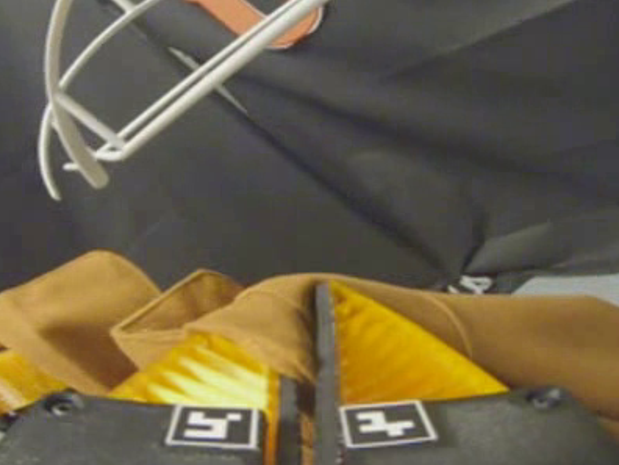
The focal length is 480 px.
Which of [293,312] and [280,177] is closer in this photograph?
[293,312]

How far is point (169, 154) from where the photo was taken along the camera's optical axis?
3.251 feet

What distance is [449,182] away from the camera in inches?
44.39

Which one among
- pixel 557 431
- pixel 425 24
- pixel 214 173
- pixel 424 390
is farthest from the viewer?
pixel 214 173

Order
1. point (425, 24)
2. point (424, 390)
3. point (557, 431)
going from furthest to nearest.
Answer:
point (425, 24), point (424, 390), point (557, 431)

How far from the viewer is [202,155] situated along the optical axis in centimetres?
100.1

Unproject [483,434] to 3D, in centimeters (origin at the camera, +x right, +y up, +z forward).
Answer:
(3.1, -4.3, 7.3)

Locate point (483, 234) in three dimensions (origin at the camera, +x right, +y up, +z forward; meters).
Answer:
(0.481, -0.020, 1.256)

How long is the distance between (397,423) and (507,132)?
0.97 m

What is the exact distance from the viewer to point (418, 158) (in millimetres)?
1071

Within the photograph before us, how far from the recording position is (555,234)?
1.08m

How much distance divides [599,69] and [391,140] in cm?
49.2

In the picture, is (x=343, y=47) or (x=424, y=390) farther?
(x=343, y=47)

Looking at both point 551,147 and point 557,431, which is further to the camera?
point 551,147

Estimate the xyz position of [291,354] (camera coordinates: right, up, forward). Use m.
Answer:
(-0.004, -0.034, 0.112)

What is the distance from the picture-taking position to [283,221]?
1170 mm

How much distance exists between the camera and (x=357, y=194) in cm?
114.6

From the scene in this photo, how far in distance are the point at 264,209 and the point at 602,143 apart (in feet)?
2.59

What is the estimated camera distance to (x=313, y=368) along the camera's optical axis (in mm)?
110

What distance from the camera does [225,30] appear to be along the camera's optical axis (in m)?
0.83

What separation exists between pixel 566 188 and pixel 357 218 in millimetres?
527

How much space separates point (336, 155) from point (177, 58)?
42.6cm
